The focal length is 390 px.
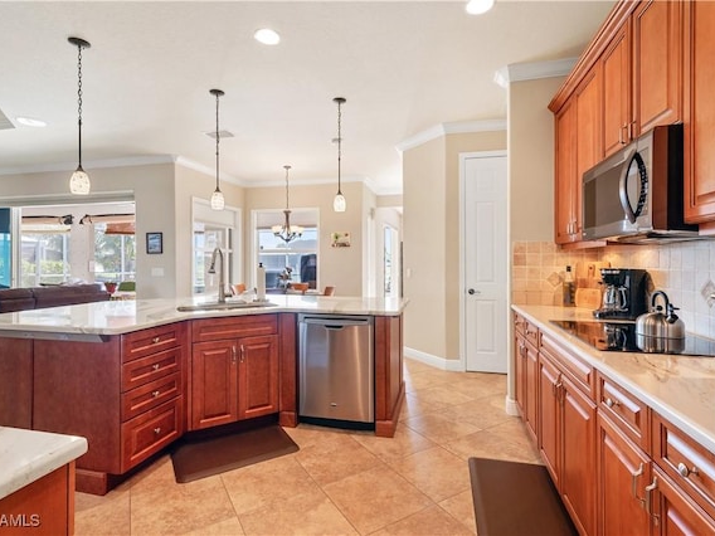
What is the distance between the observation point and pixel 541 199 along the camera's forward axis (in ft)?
10.3

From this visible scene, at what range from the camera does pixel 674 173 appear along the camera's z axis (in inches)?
59.0

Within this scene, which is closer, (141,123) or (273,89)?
(273,89)

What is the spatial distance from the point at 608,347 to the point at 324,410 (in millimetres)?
1977

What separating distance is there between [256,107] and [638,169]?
135 inches

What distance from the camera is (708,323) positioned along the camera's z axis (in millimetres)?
1778

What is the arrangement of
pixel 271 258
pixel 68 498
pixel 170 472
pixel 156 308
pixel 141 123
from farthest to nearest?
1. pixel 271 258
2. pixel 141 123
3. pixel 156 308
4. pixel 170 472
5. pixel 68 498

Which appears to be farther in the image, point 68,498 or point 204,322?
point 204,322

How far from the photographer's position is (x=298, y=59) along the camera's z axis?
3.01 meters

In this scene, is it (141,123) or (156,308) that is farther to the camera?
(141,123)

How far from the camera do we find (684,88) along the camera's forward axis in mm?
1456

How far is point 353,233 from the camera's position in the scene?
23.3 feet

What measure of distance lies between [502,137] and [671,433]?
390cm

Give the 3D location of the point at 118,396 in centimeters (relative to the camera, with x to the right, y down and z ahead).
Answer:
(-130, 70, 212)

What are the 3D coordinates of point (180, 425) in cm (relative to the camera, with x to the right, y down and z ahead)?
(-118, 105, 260)

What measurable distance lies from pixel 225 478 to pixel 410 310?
3.17 metres

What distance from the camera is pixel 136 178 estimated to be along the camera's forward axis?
5.84 metres

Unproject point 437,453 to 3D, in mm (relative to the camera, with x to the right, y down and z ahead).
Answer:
(522, 1214, 2549)

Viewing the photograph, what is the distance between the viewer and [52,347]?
86.0 inches

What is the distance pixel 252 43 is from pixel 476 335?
11.6ft

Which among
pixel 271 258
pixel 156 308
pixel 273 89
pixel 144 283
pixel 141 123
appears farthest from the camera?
pixel 271 258

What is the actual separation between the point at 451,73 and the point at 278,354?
8.80 ft

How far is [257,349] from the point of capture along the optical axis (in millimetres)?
2888
